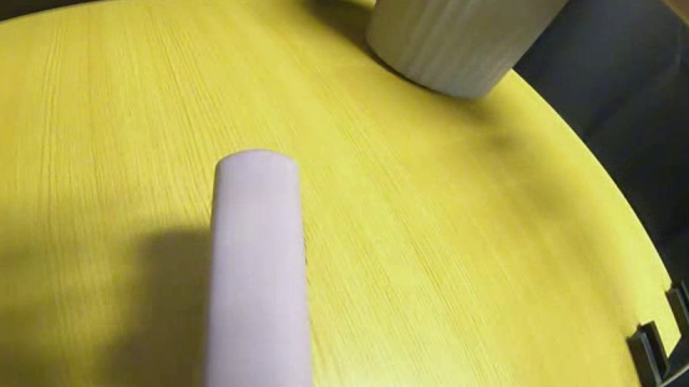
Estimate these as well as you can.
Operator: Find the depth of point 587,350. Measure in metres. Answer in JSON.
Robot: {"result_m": 0.233}
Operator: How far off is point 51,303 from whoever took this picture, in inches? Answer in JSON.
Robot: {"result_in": 5.2}
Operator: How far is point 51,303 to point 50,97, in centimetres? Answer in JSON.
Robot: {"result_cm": 15.2}
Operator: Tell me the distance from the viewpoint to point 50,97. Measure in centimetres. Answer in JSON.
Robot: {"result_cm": 19.4}
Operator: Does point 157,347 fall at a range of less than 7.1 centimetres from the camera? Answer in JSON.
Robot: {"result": false}
